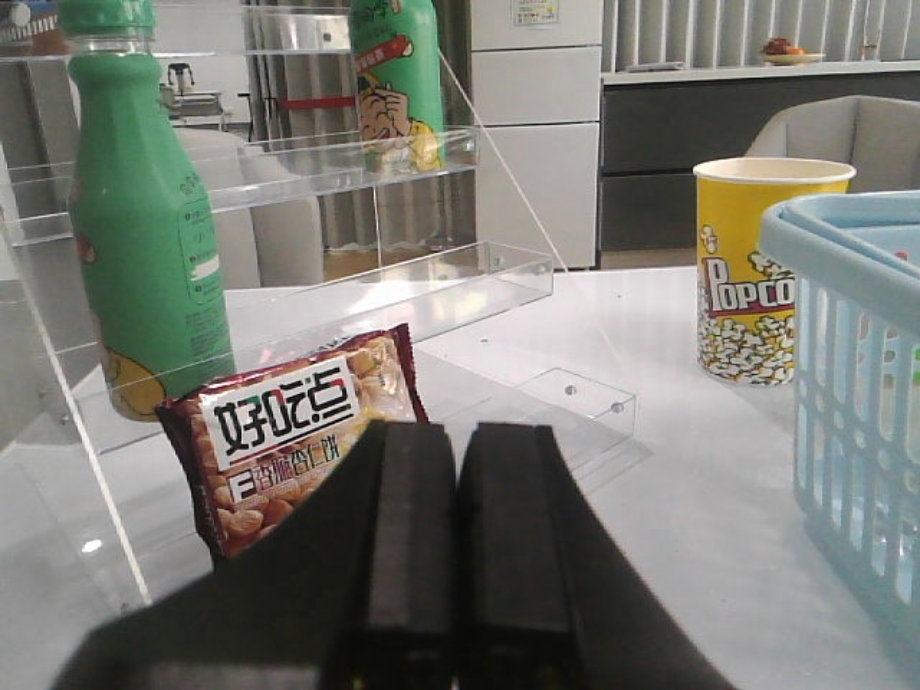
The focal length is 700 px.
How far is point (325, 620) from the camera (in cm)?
6.5
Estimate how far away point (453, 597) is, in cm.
7.6
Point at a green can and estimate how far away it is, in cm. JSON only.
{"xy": [394, 32], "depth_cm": 50.4}
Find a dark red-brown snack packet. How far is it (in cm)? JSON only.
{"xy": [256, 437], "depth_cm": 34.9}
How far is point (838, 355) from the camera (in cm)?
35.1
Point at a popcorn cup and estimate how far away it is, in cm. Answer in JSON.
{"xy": [745, 293], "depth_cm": 57.7}
